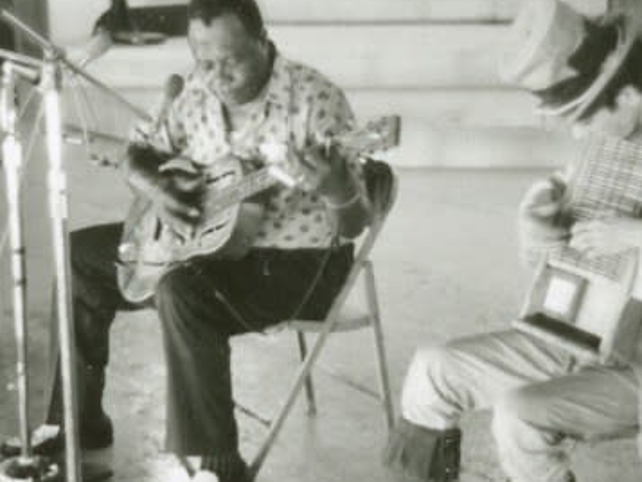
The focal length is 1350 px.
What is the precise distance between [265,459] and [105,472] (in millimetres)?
455

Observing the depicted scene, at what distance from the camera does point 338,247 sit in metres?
3.75

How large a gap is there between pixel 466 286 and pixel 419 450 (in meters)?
2.61

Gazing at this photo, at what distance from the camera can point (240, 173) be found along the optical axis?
11.7 feet

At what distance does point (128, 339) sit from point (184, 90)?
1383 millimetres

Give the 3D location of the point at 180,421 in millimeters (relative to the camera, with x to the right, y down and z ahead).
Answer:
(-360, 465, 3445)

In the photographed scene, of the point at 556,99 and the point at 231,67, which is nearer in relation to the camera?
the point at 556,99

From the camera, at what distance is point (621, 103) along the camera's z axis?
2.81 meters

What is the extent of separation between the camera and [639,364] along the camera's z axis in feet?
9.55

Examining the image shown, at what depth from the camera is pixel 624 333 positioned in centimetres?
284

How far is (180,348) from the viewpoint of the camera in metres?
3.44

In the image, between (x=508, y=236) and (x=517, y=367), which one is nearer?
(x=517, y=367)

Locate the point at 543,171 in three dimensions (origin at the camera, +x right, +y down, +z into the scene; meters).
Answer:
(1.28, -0.40, 7.88)

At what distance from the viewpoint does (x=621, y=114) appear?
2816 mm

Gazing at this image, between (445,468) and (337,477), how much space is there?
80 cm

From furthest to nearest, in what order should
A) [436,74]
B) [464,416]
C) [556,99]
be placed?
[436,74] → [464,416] → [556,99]

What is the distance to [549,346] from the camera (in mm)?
3110

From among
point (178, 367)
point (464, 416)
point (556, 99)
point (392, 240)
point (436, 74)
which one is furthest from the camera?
point (436, 74)

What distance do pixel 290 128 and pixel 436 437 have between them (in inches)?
40.2

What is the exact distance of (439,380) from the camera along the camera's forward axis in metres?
3.03

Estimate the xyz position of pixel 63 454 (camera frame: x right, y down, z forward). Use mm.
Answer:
(-744, 617, 3857)

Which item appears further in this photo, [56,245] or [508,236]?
[508,236]

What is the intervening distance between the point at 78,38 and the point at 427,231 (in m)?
5.65
